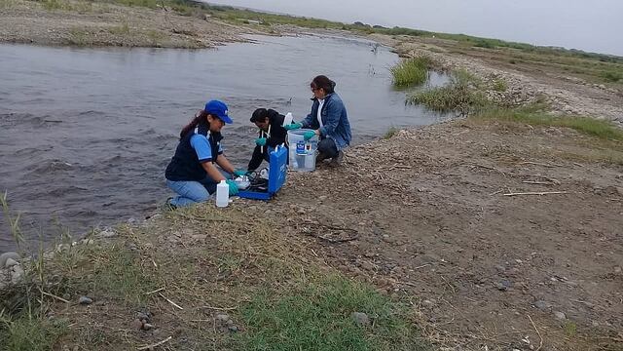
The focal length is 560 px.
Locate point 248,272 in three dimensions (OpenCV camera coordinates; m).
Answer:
(-0.53, 0.82, 4.74)

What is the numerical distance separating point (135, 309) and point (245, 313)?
2.59 feet

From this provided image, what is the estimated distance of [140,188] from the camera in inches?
331

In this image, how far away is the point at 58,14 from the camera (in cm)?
2920

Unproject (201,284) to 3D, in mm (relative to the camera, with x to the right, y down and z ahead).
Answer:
(-890, 874, 4488)

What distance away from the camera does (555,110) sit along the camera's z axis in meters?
16.9

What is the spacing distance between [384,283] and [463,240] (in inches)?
60.8

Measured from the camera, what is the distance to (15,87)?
45.2 ft

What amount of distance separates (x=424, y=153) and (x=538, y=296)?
514 cm

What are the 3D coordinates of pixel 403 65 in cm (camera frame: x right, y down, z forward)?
(421, -502, 2553)

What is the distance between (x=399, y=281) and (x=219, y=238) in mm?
1727

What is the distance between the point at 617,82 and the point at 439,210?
31.2 metres

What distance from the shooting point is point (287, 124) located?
26.1 ft

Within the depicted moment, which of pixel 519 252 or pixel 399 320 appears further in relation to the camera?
pixel 519 252

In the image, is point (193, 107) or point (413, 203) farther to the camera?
point (193, 107)

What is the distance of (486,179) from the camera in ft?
27.9

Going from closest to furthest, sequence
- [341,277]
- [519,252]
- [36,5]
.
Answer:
[341,277] < [519,252] < [36,5]

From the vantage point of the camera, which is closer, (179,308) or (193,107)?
(179,308)

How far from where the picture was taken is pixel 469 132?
40.2 ft

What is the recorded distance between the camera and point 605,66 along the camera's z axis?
51594mm

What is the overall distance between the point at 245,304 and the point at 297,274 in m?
0.63

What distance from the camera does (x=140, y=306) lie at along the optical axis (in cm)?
406

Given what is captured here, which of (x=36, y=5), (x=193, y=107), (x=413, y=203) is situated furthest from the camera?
(x=36, y=5)
